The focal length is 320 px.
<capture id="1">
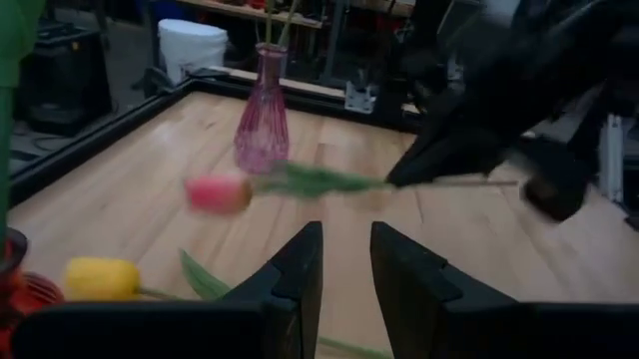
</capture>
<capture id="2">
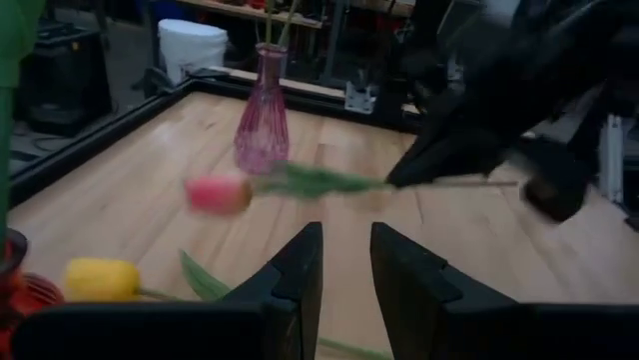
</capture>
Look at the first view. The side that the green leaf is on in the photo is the left.
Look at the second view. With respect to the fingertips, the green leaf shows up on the left side of the frame.
